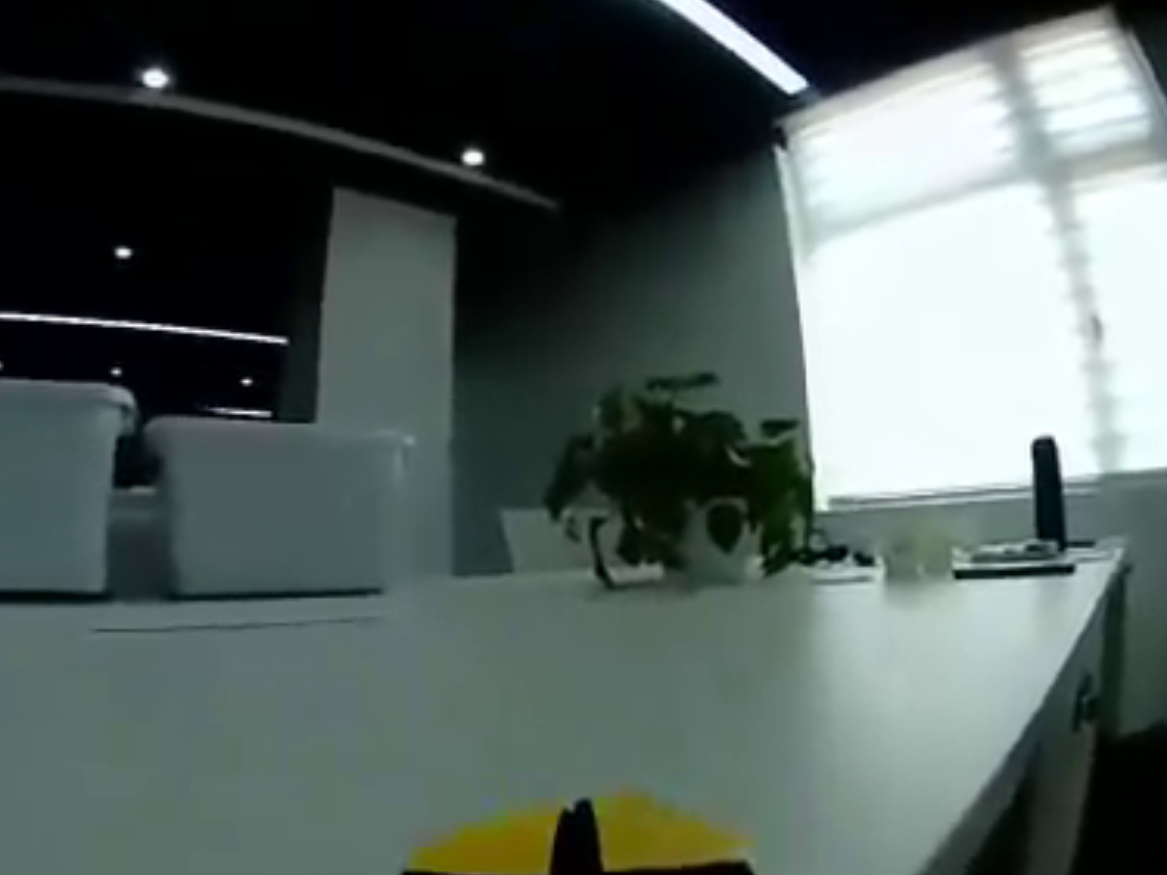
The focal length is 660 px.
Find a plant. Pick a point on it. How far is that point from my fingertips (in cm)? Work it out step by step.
Where the fingertips would meet: at (564, 737), depth ≈ 12.4 cm
Plant: at (658, 456), depth ≈ 92.9 cm
Forward = object depth − fingertip depth = 92.9 − 12.4 = 80.5 cm
Right of the fingertips ≈ 11.8 cm
Down from the fingertips ≈ -9.1 cm
Distance = √(forward² + right² + down²) = √(80.5² + 11.8² + (-9.1)²) = 81.9 cm
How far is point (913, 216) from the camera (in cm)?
217.6
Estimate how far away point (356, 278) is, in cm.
303.2
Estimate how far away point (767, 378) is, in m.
2.730
